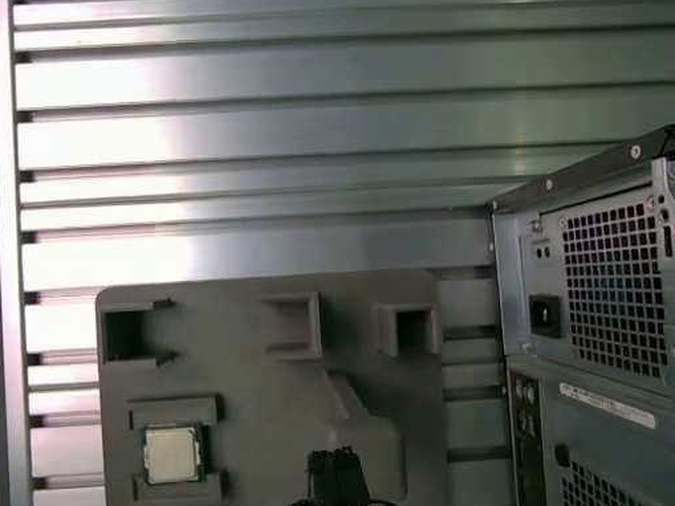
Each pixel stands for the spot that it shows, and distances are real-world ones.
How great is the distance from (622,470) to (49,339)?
12.79 inches

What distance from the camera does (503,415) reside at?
1.145ft

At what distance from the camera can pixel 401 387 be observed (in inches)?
13.33

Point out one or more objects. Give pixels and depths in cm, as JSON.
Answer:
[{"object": "cpu", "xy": [174, 453], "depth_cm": 30.9}]

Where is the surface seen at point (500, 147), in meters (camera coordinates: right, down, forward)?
(0.109, -0.071, 0.361)

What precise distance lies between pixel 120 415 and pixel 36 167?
0.170 meters

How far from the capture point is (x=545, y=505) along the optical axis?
29.7 cm

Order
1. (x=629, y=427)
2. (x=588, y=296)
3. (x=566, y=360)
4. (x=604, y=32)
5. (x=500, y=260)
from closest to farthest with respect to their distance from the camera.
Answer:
(x=629, y=427)
(x=588, y=296)
(x=566, y=360)
(x=500, y=260)
(x=604, y=32)

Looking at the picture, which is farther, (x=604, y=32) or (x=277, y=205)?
(x=604, y=32)

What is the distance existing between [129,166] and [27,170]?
0.067 meters

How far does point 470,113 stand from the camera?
0.360 meters

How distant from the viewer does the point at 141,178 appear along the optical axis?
0.338 m

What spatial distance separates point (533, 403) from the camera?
30.7 cm

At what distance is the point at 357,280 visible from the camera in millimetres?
342

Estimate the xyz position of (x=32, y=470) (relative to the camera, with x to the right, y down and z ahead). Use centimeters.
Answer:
(-19.6, 14.0, 31.9)

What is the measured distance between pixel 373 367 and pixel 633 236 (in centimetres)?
16.8

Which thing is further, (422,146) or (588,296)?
(422,146)

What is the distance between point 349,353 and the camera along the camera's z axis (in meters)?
0.337
